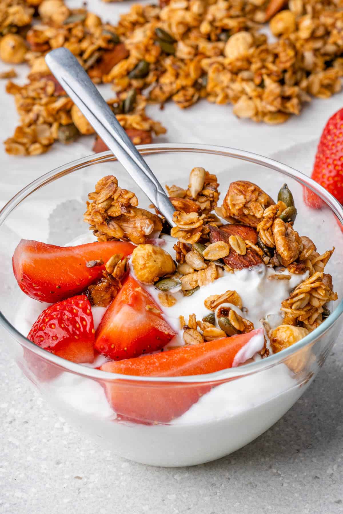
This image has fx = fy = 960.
[request] whats closer to the camera the strawberry slice at (174,365) or the metal spoon
a) the metal spoon
b) the strawberry slice
[reply] b
[request] what depth is the hazelnut at (151,263) at
a) 31.4 cm
b) 58.4 cm
[reply] a
[request] At what distance from the camera does the almond at (233,254) appear?
a) 19.5 cm
b) 31.9 cm
c) 52.4 cm
[reply] b
[request] Between the almond at (233,254) and the point at (93,283), what's the distance?
a) 11.9 cm
b) 7.6 cm
c) 4.8 cm
d) 18.6 cm
[reply] c
[request] camera to the point at (35,292) distance pls
a) 32.0 cm
b) 19.9 cm
[reply] a
[request] Estimate the camera's range to the point at (195,273).
a) 31.9 cm
b) 18.0 cm
[reply] a
[request] How far away does the point at (93,283) sit from the point where this was shot?
a) 7.2 cm
b) 68.9 cm
c) 32.4 cm
d) 15.2 cm
[reply] c
[request] How far away from the viewer does the point at (199,192) sit?
a) 35.0 cm
b) 21.6 cm
[reply] a
